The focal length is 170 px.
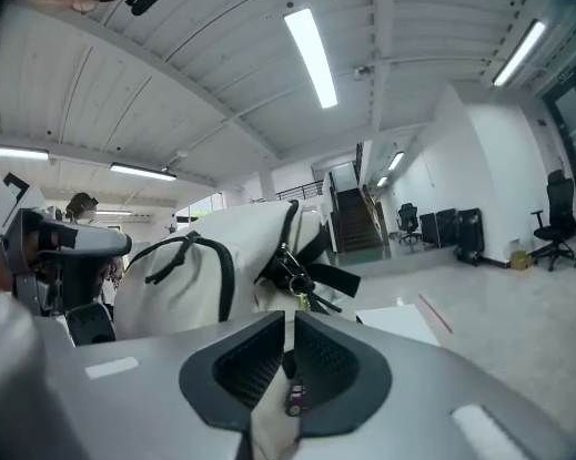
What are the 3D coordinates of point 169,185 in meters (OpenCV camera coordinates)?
(-2.833, -1.057, 3.437)

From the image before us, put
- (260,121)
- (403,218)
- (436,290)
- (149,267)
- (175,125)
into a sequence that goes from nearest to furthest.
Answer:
(149,267)
(436,290)
(175,125)
(260,121)
(403,218)

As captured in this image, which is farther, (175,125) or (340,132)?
(340,132)

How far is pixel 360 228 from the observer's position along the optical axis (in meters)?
5.216

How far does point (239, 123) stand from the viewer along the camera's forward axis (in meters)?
2.055

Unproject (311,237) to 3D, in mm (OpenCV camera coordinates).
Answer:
(28, 9, 199)

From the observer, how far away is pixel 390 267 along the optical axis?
2.967 meters

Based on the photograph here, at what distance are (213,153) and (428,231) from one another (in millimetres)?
4424

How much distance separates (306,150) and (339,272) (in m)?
3.352

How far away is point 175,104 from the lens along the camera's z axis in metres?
1.515

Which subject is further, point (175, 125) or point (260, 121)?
point (260, 121)

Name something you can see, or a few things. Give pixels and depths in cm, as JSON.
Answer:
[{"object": "backpack", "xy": [240, 253], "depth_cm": 15.8}]

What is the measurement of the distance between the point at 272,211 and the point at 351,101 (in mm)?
2823

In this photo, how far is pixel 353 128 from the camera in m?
2.737

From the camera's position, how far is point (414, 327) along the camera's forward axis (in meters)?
0.279

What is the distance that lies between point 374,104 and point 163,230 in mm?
6416

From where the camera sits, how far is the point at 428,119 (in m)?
2.189

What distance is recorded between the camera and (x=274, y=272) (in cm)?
17.7
